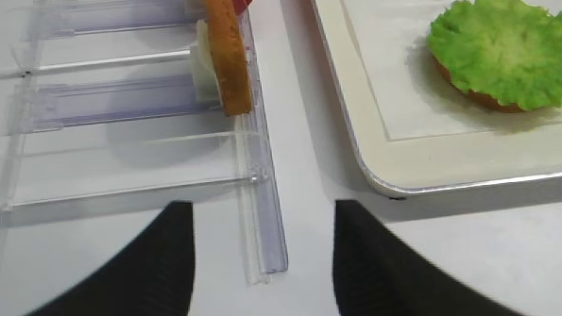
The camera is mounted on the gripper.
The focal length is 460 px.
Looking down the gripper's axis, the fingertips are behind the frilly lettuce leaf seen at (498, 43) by 25cm.
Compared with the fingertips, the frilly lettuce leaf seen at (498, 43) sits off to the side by 18cm right.
